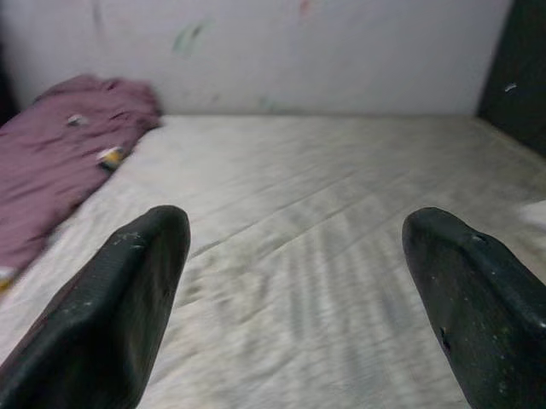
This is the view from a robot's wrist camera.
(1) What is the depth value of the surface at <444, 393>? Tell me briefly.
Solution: Around 44.1 centimetres.
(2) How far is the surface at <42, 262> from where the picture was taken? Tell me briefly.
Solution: The camera is 65.4 centimetres from the surface at <42, 262>.
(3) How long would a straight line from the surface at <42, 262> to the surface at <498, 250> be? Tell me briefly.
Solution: Around 76.8 centimetres, point to point.
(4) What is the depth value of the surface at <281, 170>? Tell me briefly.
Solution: Looks like 94.8 centimetres.
